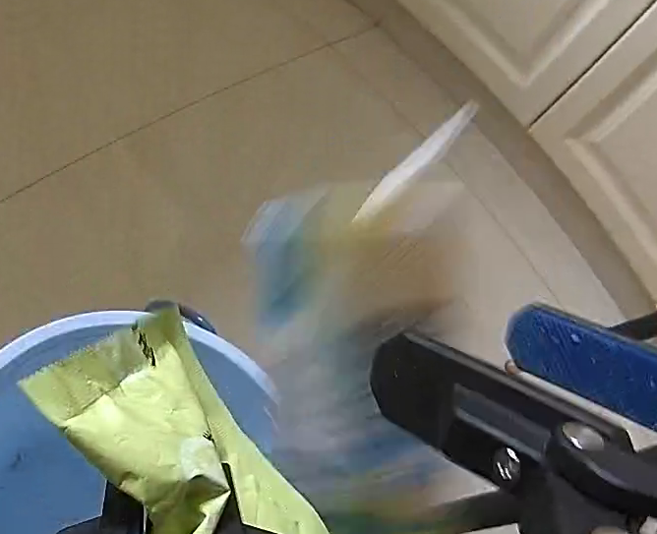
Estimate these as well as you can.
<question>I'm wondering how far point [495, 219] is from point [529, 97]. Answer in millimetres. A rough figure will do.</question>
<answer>267 millimetres</answer>
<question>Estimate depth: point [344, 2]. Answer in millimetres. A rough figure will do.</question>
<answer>1270 millimetres</answer>
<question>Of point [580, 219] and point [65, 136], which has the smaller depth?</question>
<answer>point [65, 136]</answer>
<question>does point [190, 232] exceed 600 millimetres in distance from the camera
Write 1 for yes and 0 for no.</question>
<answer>1</answer>
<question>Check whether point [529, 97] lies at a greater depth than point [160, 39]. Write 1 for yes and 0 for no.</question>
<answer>1</answer>
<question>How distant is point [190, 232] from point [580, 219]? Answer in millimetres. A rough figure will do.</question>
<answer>805 millimetres</answer>
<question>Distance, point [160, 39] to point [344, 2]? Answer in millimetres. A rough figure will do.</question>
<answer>464 millimetres</answer>
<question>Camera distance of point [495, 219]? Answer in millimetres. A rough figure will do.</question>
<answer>1135 millimetres</answer>
